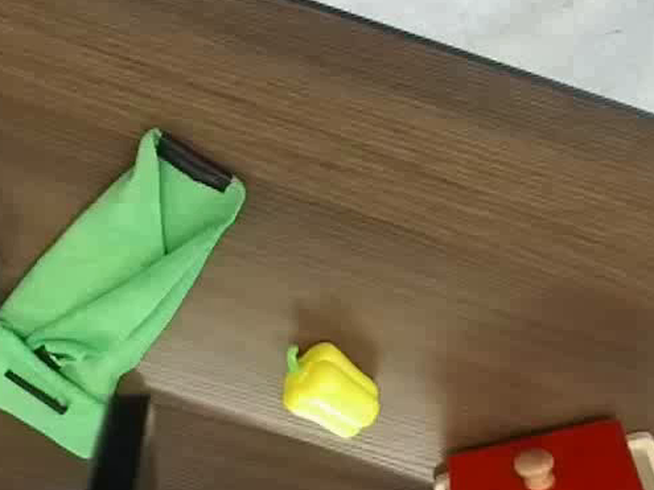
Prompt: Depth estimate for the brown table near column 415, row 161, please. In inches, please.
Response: 22.3in.

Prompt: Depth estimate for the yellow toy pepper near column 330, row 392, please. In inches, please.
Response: 24.6in.

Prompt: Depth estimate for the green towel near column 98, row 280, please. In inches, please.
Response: 24.6in.

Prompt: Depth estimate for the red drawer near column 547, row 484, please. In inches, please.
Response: 24.5in.

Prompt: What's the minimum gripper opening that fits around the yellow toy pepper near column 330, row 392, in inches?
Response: 2.6in.

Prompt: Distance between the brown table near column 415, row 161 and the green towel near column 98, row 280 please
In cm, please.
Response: 21.4cm.

